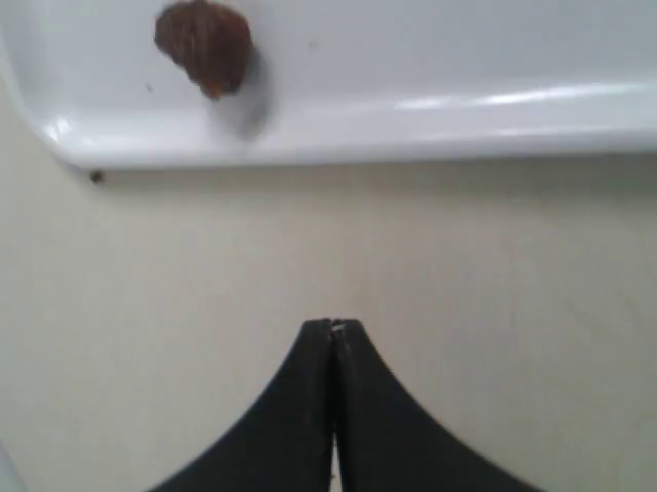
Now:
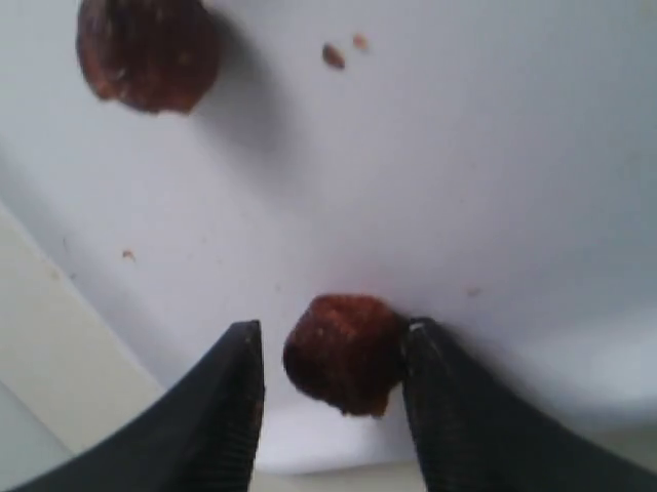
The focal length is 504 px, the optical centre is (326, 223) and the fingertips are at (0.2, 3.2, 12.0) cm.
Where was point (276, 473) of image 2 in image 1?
[56, 155]
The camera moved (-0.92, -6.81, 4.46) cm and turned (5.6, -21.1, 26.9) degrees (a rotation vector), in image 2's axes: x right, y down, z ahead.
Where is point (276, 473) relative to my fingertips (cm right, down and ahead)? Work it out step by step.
In image 1: (56, 155)
Lens distortion: small
Corrected for the turn = (56, 155) rotated by (-5.6, 21.1, -26.9) degrees = (267, 283)
Parallax in y = 283 - 473 = -190 px
Pixels from centre = 283 - 223 = 60 px
Depth = (focal length * move down - pixels from centre * move ahead) / parallax = (504 * (-6.81) - 60 * 4.46) / (-190) = (-3432.24 - 267.6) / (-190) = -3699.84 / (-190) = 19.5 cm
Right of the camera = (x - centre x) * depth / focal length = (276 - 326) * 19.5 / 504 = -1.9 cm
Down from the camera = (y - centre y) * depth / focal length = (473 - 223) * 19.5 / 504 = 9.7 cm
Offset = (right, down, depth) - fingertips = (-1.9, 9.7, 19.5) - (0.2, 3.2, 12.0) = (-2.1, 6.5, 7.5) cm
Would closing now pinch that exact spot? no
